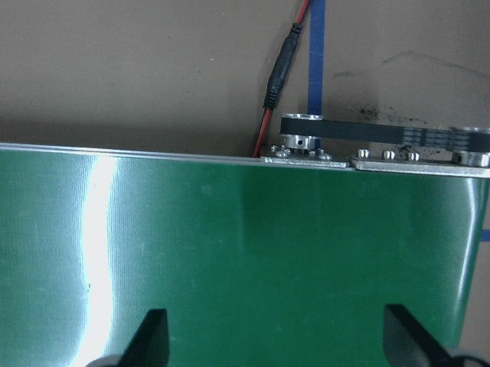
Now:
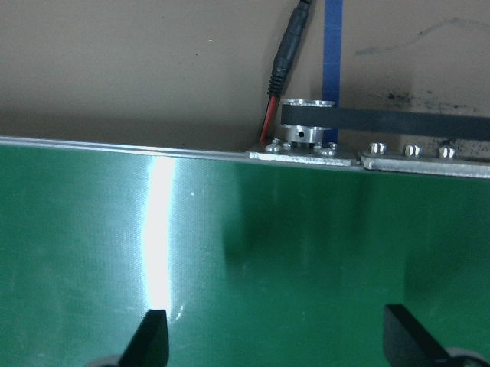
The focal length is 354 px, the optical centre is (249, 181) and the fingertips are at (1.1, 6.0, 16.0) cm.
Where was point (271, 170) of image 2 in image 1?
[283, 172]
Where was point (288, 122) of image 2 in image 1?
[288, 132]
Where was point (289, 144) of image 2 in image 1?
[288, 150]
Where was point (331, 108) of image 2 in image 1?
[322, 121]
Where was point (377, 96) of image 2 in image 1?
[351, 111]
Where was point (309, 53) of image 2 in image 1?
[297, 74]
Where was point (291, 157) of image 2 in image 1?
[299, 161]
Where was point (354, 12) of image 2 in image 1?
[333, 43]
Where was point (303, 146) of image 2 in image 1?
[299, 152]
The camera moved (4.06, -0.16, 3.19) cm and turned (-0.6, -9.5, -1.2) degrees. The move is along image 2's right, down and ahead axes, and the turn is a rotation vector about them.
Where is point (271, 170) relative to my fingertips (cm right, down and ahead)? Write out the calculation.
Match in image 1: (283, 172)
Lens distortion: small
Corrected for the turn = (283, 172) rotated by (0.6, 9.5, 1.2) degrees = (344, 169)
Disparity in x = 344 - 271 = 73 px
Pixels from centre = 344 - 249 = 95 px
Depth = (focal length * move right - pixels from centre * move ahead) / disparity = (354 * 4.06 - 95 * 3.19) / 73 = (1437.24 - 303.05) / 73 = 1134.19 / 73 = 15.5 cm
Right of the camera = (x - centre x) * depth / focal length = (271 - 249) * 15.5 / 354 = 1.0 cm
Down from the camera = (y - centre y) * depth / focal length = (170 - 181) * 15.5 / 354 = -0.5 cm
From the fingertips = (right, down, depth) - fingertips = (1.0, -0.5, 15.5) - (1.1, 6.0, 16.0) = (-0.1, -6.5, -0.5) cm
Is that point where the fingertips would close? no
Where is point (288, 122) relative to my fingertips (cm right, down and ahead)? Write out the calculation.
Match in image 1: (288, 132)
Lens distortion: small
Corrected for the turn = (288, 132) rotated by (0.6, 9.5, 1.2) degrees = (350, 128)
Disparity in x = 350 - 288 = 62 px
Pixels from centre = 350 - 249 = 101 px
Depth = (focal length * move right - pixels from centre * move ahead) / disparity = (354 * 4.06 - 101 * 3.19) / 62 = (1437.24 - 322.19) / 62 = 1115.05 / 62 = 18.0 cm
Right of the camera = (x - centre x) * depth / focal length = (288 - 249) * 18.0 / 354 = 2.0 cm
Down from the camera = (y - centre y) * depth / focal length = (122 - 181) * 18.0 / 354 = -3.0 cm
From the fingertips = (right, down, depth) - fingertips = (2.0, -3.0, 18.0) - (1.1, 6.0, 16.0) = (0.9, -9.0, 2.0) cm
Is that point where the fingertips would close? no
